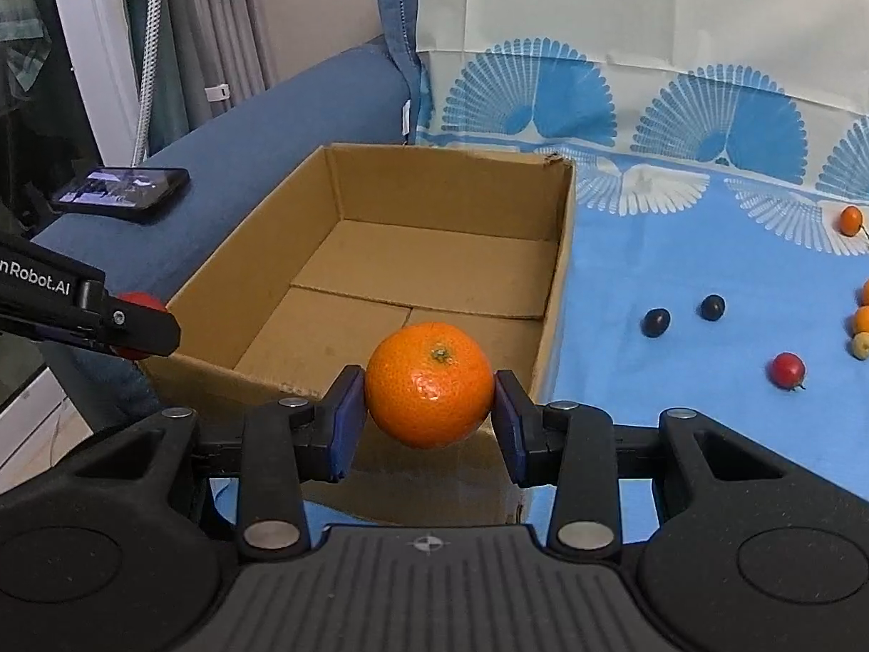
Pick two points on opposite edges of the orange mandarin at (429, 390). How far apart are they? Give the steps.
Actual span ≈ 3.3 cm
Endpoints: (429, 322), (429, 449)
Span in pixels = 449 - 322 = 127 px
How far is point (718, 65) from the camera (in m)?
0.625
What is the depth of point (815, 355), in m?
0.414
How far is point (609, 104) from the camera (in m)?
0.713
